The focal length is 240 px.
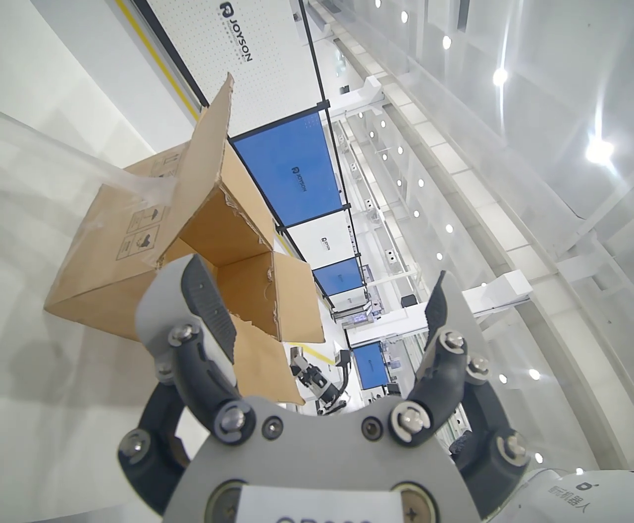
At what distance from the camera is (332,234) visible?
4.095 m

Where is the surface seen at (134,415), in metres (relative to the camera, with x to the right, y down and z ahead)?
(-0.259, 0.212, 0.306)

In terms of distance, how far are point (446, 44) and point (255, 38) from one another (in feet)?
17.376

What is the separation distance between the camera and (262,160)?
8.807 ft

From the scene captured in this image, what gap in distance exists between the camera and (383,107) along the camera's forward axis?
23.010 feet

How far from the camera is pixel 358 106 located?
22.094 feet

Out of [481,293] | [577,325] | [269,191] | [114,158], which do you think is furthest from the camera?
[481,293]

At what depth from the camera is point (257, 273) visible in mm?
578

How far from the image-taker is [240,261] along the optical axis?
602mm

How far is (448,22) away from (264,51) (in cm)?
505.2

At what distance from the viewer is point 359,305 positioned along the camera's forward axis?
22.606 feet

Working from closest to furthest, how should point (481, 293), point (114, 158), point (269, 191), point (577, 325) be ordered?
point (114, 158), point (269, 191), point (577, 325), point (481, 293)

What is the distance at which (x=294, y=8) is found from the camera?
1.678 m

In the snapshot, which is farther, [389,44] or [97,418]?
[389,44]

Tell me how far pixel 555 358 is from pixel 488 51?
6049mm

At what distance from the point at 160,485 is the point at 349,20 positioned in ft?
33.570

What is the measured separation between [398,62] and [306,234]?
19.653ft

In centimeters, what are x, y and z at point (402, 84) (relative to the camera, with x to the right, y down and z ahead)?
(223.9, -502.4, 652.5)

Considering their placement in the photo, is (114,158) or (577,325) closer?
(114,158)

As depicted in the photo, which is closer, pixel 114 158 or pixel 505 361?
pixel 114 158

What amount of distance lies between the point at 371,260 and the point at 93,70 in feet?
22.290

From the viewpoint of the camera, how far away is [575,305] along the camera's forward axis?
4.222 m

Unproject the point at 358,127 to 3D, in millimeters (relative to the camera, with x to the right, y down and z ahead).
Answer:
(1146, -4340, 7547)
